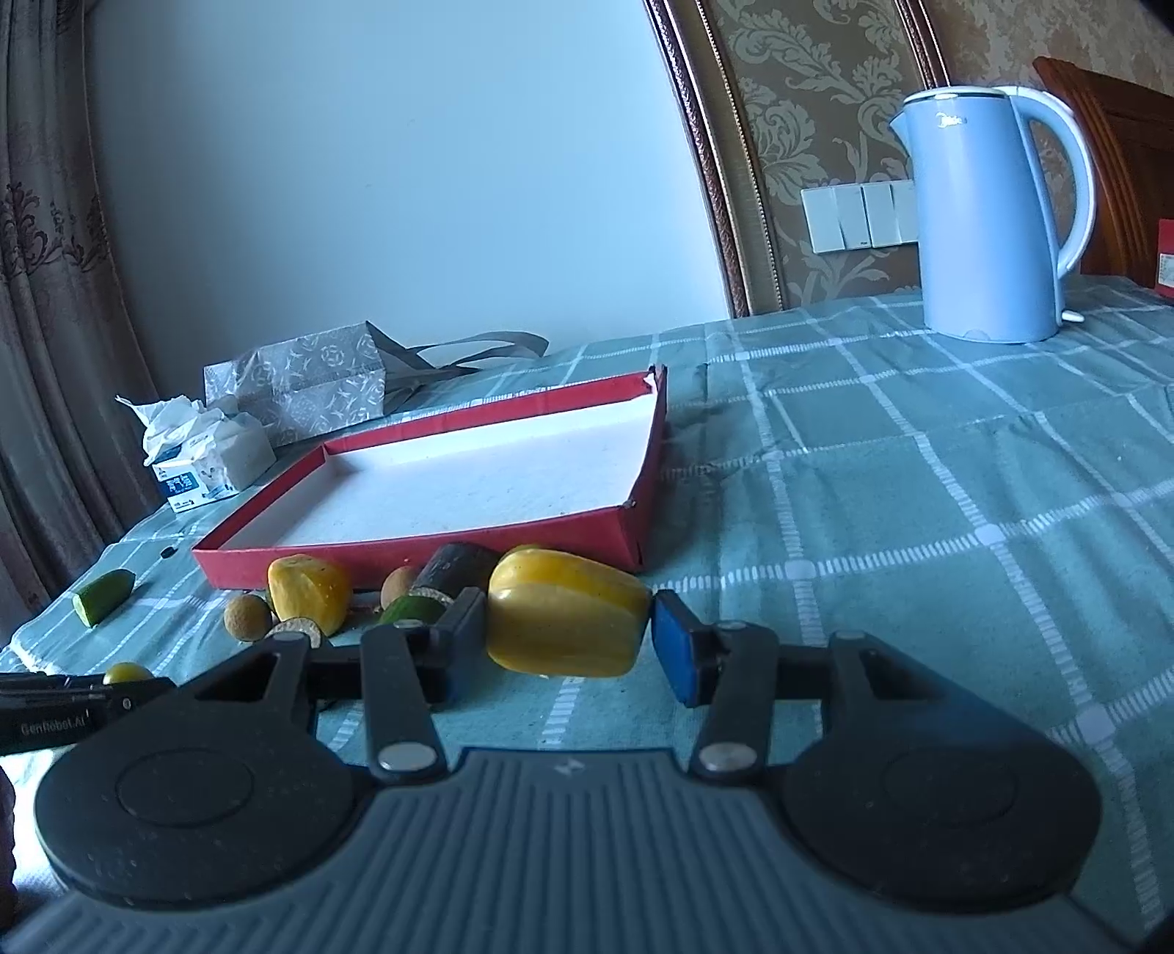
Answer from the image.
If this photo were placed immediately to the left of another photo, would the green checked cloth seen at 918,514 be closer to the join than to this photo's outer edge? Answer: Yes
If they were matching objects, which would take up more pixels in this wrist-camera shot, the yellow fruit seen at 566,624 or the blue kettle? Answer: The yellow fruit
Does the blue kettle fall inside the right half of the frame? Answer: Yes
If the image were cropped to keep only x >= width / 2, would the part of the green checked cloth seen at 918,514 be cut out? Answer: No
If the yellow fruit seen at 566,624 slides left in the image, does the sideways gap between it and the blue kettle get smaller? Answer: No
Cutting a taut straight cable from the camera to each object, which object, the blue kettle or the yellow fruit seen at 566,624, gets the shorter cable? Answer: The yellow fruit
